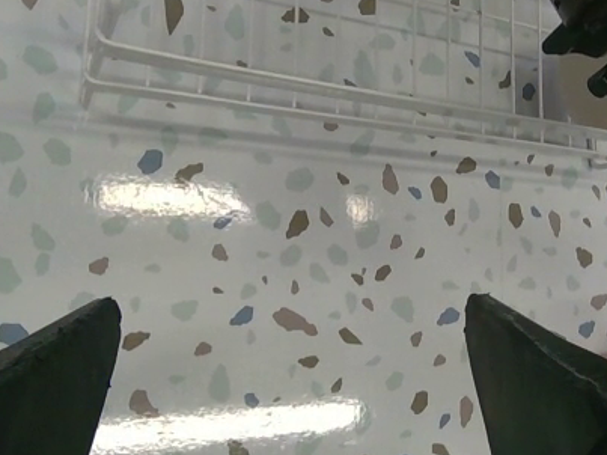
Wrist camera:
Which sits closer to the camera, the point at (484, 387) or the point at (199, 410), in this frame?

The point at (484, 387).

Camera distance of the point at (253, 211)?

35.7 cm.

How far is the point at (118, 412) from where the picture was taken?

32.1 cm.

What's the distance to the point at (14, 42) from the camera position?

31.0 cm.

